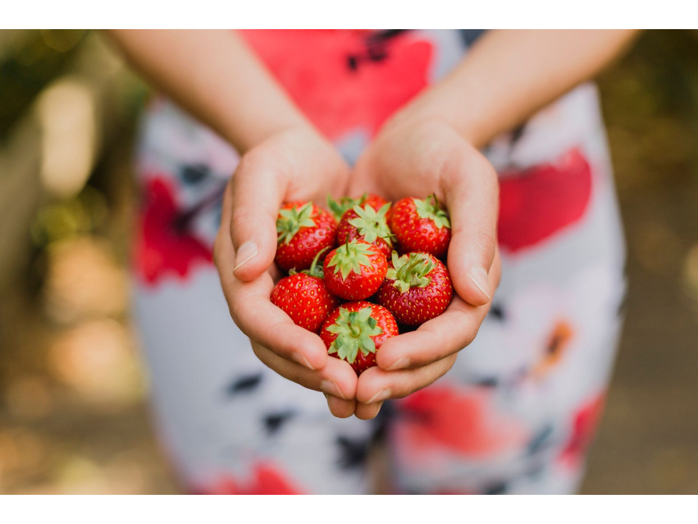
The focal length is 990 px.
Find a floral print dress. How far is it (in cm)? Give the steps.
Position in the image: (489, 383)
Opposite edges: (136, 296), (618, 299)
Span in pixels = √((618 - 136)² + (299 - 296)²) = 482 px
Actual span ≈ 31.4 cm
Distance = focal length · actual span / span in pixels = 990 · 31.4 / 482 = 64.5 cm
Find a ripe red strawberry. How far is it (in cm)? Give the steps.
Position in the image: (305, 297)
Opposite edges: (292, 269), (319, 329)
Span in pixels = √((319 - 292)² + (329 - 269)²) = 66 px
Actual span ≈ 3.5 cm
Distance = focal length · actual span / span in pixels = 990 · 3.5 / 66 = 52.5 cm
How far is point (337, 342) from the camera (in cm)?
51.0
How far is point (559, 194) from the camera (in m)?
0.63
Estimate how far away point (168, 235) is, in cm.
64.9
